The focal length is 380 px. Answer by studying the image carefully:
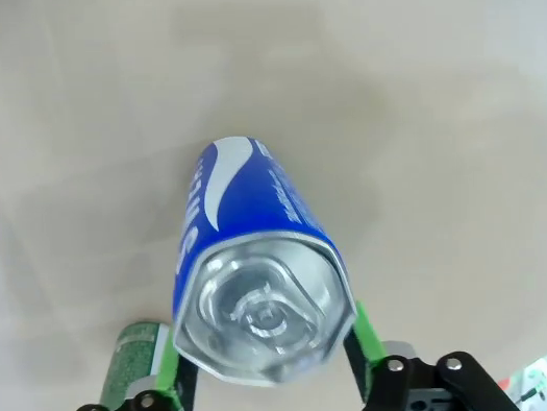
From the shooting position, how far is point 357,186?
0.231 m

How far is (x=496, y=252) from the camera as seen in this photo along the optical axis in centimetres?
28.0

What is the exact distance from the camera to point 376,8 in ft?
0.646

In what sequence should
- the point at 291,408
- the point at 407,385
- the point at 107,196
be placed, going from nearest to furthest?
the point at 407,385
the point at 107,196
the point at 291,408

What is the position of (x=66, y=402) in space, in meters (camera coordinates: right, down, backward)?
(-0.163, 0.157, -0.241)

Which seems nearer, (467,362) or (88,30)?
(467,362)

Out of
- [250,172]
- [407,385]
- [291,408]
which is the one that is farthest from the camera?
[291,408]

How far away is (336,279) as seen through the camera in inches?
3.80

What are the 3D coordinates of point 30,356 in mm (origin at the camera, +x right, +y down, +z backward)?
(-177, 111, -222)

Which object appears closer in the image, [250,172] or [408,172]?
[250,172]

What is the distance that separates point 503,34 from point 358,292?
0.709 feet

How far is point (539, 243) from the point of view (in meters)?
0.292

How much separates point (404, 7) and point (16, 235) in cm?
27.5

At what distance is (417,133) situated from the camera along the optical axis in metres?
0.228

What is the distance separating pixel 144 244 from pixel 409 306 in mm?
201

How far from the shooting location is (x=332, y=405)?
298mm

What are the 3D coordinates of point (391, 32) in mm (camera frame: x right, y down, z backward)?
(71, -103, -203)

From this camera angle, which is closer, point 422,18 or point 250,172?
point 250,172

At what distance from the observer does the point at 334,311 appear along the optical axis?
0.096 meters

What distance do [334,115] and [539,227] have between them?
0.753 ft

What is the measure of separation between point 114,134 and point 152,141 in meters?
0.022

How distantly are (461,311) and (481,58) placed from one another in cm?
20.4

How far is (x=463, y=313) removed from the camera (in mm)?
294
